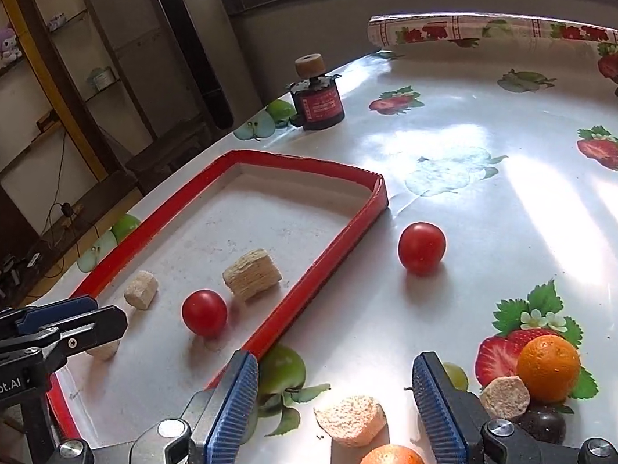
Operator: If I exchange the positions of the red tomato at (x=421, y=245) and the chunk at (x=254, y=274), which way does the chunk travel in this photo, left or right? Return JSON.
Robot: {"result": "right"}
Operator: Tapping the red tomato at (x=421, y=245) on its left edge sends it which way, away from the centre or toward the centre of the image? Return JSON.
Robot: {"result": "away from the centre"}
